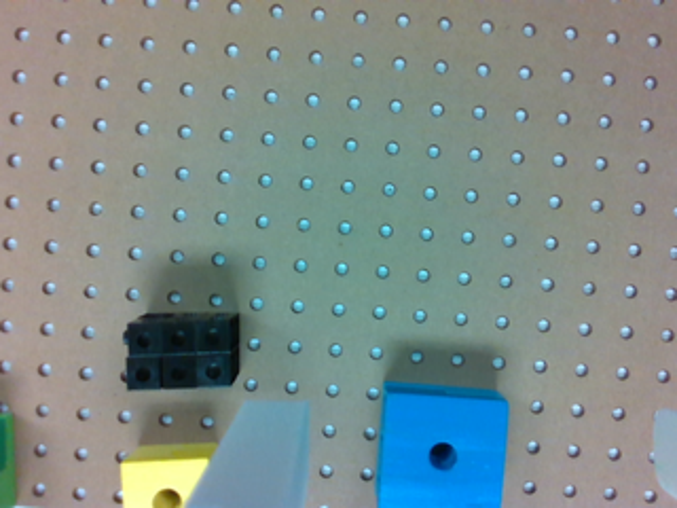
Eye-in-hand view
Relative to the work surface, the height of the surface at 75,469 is 0.0 inches.
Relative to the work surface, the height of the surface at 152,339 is 1.5 inches.
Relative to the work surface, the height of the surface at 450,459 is 0.9 inches.
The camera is 15.7 inches above the work surface.
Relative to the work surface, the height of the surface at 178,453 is 0.7 inches.
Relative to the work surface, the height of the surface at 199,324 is 1.5 inches.
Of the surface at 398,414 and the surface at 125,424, the surface at 125,424 is lower.
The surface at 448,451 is 0.6 inches above the work surface.
